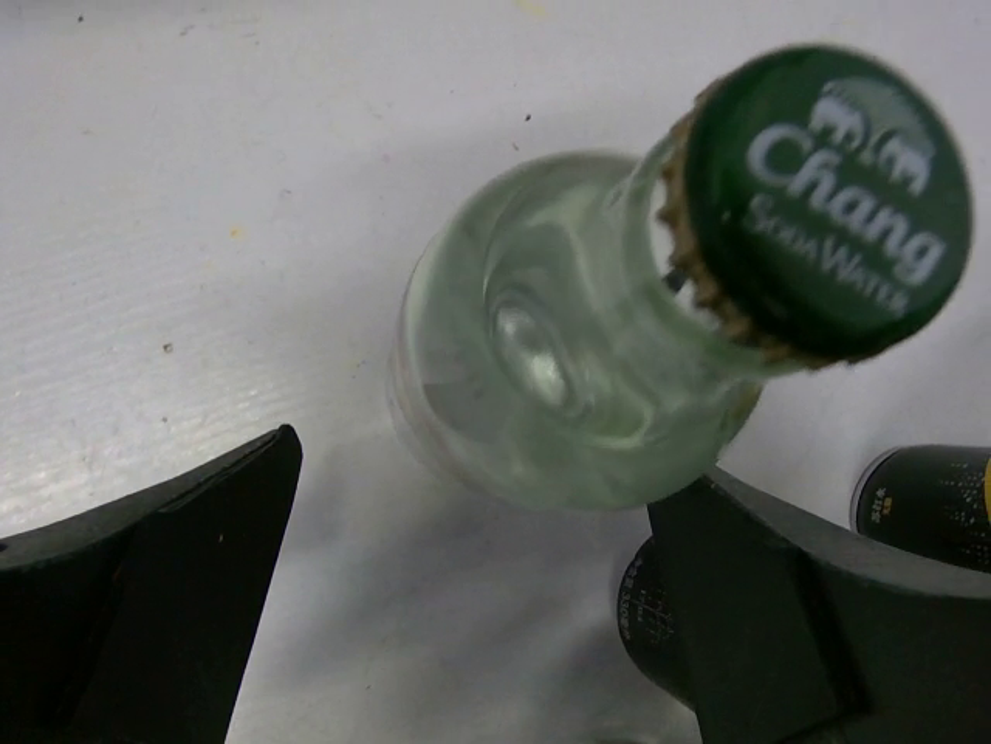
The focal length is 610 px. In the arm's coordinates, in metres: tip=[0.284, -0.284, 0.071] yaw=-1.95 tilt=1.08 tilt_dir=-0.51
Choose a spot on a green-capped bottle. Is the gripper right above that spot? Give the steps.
Green-capped bottle: pixel (734, 220)
Where the gripper would land: (469, 448)
Error right in the image: about 0.004 m
Error up in the image: about 0.014 m
Image right, in the arm's axes = (cos(yaw), sin(yaw)) = (cos(-1.95), sin(-1.95)) = (-0.370, -0.929)
Image up, in the arm's axes = (-sin(yaw), cos(yaw)) = (0.929, -0.370)
Move = error right * image right + error up * image up = 0.004 * (-0.370, -0.929) + 0.014 * (0.929, -0.370) = (0.012, -0.009) m
New position = tip + move = (0.284, -0.284) + (0.012, -0.009) = (0.296, -0.293) m
Distance to move = sqrt(0.012^2 + (-0.009)^2) = 0.015 m
Lined up (within 0.02 m)? 0.015 < 0.02, so yes
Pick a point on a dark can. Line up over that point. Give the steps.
Dark can: pixel (920, 496)
Where the gripper would land: (469, 448)
Error right in the image: about 0.166 m
Error up in the image: about -0.011 m
Image right, in the arm's axes = (cos(yaw), sin(yaw)) = (cos(-1.95), sin(-1.95)) = (-0.370, -0.929)
Image up, in the arm's axes = (-sin(yaw), cos(yaw)) = (0.929, -0.370)
Move = error right * image right + error up * image up = 0.166 * (-0.370, -0.929) + (-0.011) * (0.929, -0.370) = (-0.072, -0.150) m
New position = tip + move = (0.284, -0.284) + (-0.072, -0.150) = (0.212, -0.434) m
Distance to move = sqrt((-0.072)^2 + (-0.150)^2) = 0.166 m
Already lined up (within 0.02 m)? 0.166 >= 0.02, so no
